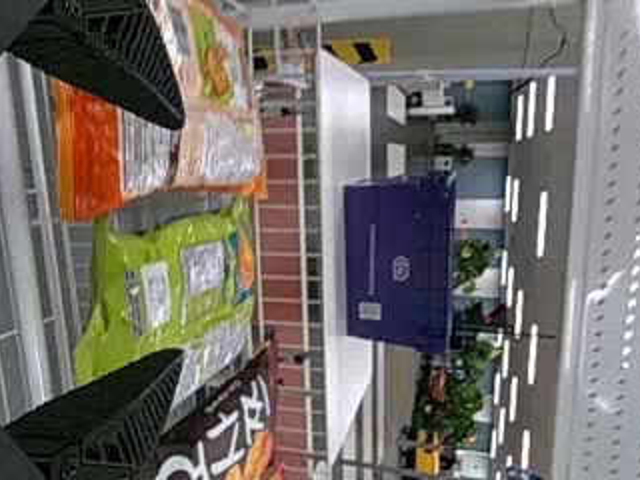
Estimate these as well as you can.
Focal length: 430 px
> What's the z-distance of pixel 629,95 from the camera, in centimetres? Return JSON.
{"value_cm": 35.6}
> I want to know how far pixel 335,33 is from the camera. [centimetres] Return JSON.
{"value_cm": 204.4}
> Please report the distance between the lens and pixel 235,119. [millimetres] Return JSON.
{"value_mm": 358}
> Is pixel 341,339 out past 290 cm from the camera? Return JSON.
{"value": false}
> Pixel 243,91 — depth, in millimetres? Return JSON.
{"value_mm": 374}
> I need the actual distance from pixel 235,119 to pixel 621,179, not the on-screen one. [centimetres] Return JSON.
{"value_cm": 34.4}
